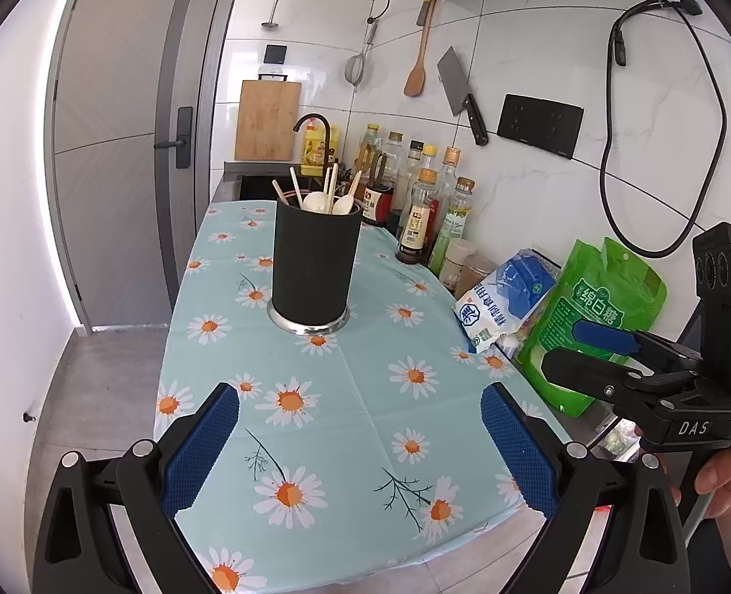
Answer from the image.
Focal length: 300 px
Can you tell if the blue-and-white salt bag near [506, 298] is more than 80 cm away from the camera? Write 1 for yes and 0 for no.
0
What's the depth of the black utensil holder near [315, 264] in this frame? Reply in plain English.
34.8 cm, roughly.
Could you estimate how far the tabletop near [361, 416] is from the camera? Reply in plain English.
Somewhere near 30.1 cm.
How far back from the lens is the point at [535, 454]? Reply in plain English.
It's roughly 6.8 cm from the lens.
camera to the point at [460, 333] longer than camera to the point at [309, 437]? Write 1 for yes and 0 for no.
1
